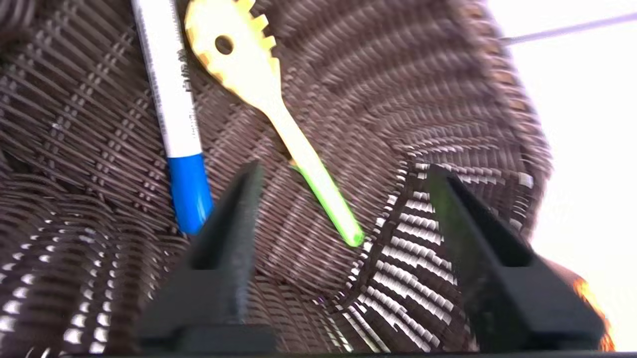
1. From where this photo was taken, how far away is the blue-capped marker at (x=171, y=109), in inches? Format: JSON
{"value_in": 5.9}
2. Tell me the distance from the camera to the spot at (x=346, y=24). Answer in inches. Format: JSON
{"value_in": 6.6}
3. how far the blue-capped marker at (x=171, y=109) from the spot at (x=74, y=329)
Answer in inches. Format: JSON
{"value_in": 3.8}
4. Please identify which of the spot at (x=135, y=222) and the spot at (x=429, y=89) is nearest the camera. Format: JSON
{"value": "spot at (x=135, y=222)"}
5. Does the spot at (x=272, y=105) sit beyond the 5 in mark from the camera? Format: JSON
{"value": true}
